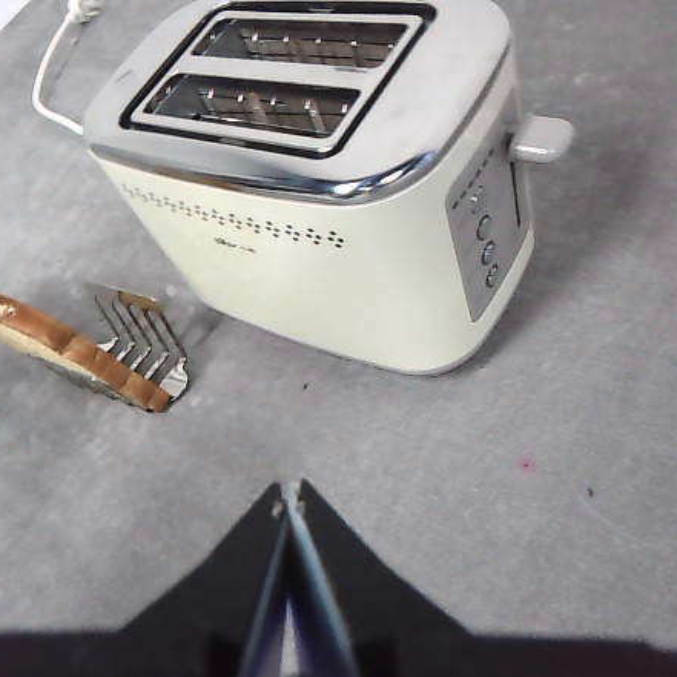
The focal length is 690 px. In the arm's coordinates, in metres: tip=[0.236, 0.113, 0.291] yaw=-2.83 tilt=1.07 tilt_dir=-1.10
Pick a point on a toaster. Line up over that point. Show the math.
Toaster: pixel (320, 157)
Where the gripper would land: below the picture
Gap right in the picture ≈ -0.011 m
Gap up in the picture ≈ 0.234 m
Picture right, in the arm's axes = (cos(yaw), sin(yaw)) = (cos(-2.83), sin(-2.83)) = (-0.952, -0.307)
Picture up, in the arm's axes = (-sin(yaw), cos(yaw)) = (0.307, -0.952)
Move = gap right × picture right + gap up × picture up = -0.011 × (-0.952, -0.307) + 0.234 × (0.307, -0.952) = (0.082, -0.219) m
New position = tip + move = (0.236, 0.113) + (0.082, -0.219) = (0.318, -0.106) m
Length of the move = √(0.082² + (-0.219)²) = 0.234 m
Lined up before the move (within 0.02 m)? 0.234 ≥ 0.02, so no
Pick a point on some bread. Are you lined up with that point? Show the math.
Bread: pixel (6, 318)
Where the gripper would land: below the picture
Gap right in the picture ≈ -0.218 m
Gap up in the picture ≈ 0.228 m
Picture right, in the arm's axes = (cos(yaw), sin(yaw)) = (cos(-2.83), sin(-2.83)) = (-0.952, -0.307)
Picture up, in the arm's axes = (-sin(yaw), cos(yaw)) = (0.307, -0.952)
Move = gap right × picture right + gap up × picture up = -0.218 × (-0.952, -0.307) + 0.228 × (0.307, -0.952) = (0.278, -0.150) m
New position = tip + move = (0.236, 0.113) + (0.278, -0.150) = (0.514, -0.037) m
Length of the move = √(0.278² + (-0.150)²) = 0.316 m
Lined up (within 0.02 m)? 0.316 ≥ 0.02, so no
